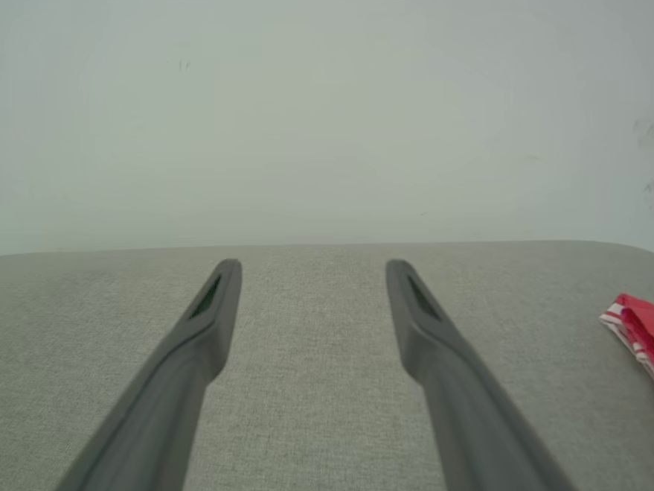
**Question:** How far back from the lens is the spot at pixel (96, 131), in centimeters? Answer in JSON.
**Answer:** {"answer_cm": 64.4}

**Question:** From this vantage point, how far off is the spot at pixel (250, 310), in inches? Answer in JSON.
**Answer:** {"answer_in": 13.9}

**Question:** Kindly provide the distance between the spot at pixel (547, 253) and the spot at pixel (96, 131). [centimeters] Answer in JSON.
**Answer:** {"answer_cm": 74.8}

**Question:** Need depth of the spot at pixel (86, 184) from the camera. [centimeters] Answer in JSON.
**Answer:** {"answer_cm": 69.2}

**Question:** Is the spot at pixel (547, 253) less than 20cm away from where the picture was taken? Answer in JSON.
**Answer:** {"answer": false}

